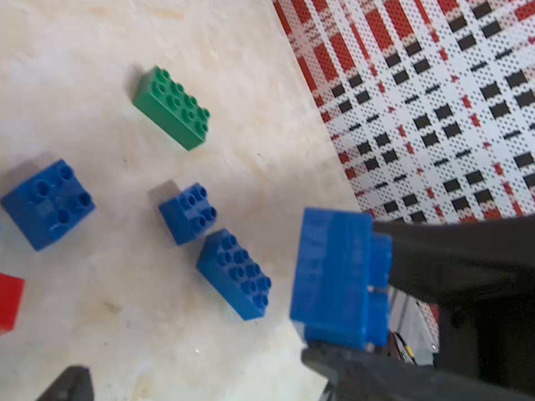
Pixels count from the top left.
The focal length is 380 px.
The blue square brick at 336,279 is approximately 0.03 m in width.
From the camera's viewpoint, the closer of the long blue brick at 234,276 and the blue square brick at 336,279 is the blue square brick.
